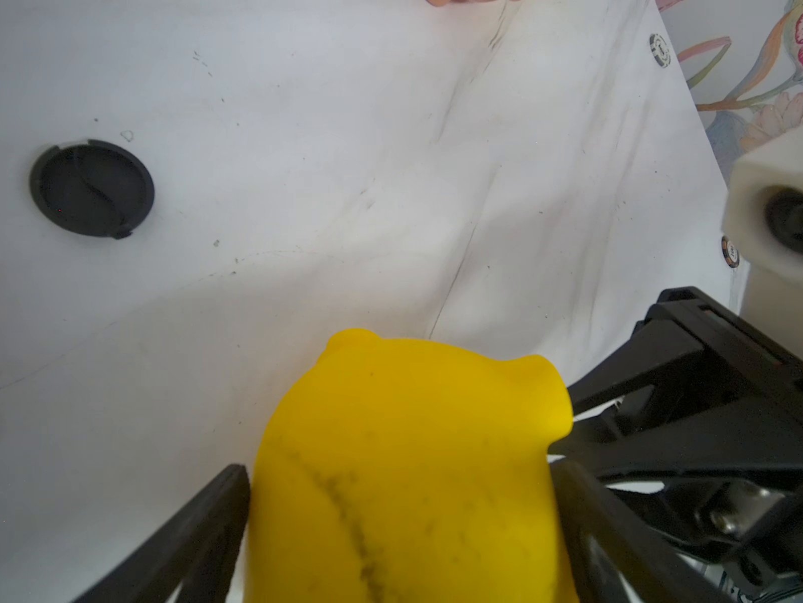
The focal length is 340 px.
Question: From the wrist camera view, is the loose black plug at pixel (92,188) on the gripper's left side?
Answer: Yes

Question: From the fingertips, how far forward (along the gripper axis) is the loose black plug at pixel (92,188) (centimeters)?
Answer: About 6.9 centimeters, forward only.

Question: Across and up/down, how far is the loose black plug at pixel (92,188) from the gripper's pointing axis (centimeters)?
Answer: You'd move 11.8 centimeters to the left and 6.4 centimeters up.

